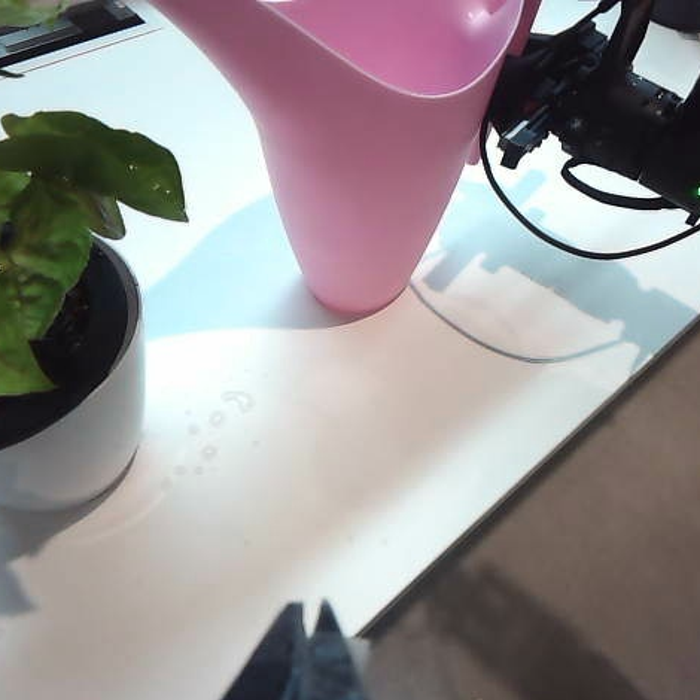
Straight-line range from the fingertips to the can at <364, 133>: eleven inches.
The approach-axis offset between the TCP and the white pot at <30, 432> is six inches.
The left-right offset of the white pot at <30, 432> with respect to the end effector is five inches to the left.
